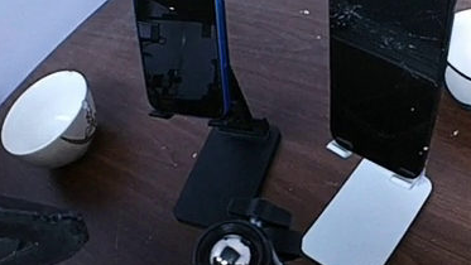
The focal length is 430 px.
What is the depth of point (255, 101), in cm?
44.8
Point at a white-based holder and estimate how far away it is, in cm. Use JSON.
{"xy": [368, 218], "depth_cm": 33.7}
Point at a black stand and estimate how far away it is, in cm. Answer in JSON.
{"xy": [238, 153], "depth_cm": 40.1}
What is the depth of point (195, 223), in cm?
36.6
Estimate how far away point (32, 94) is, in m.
0.443
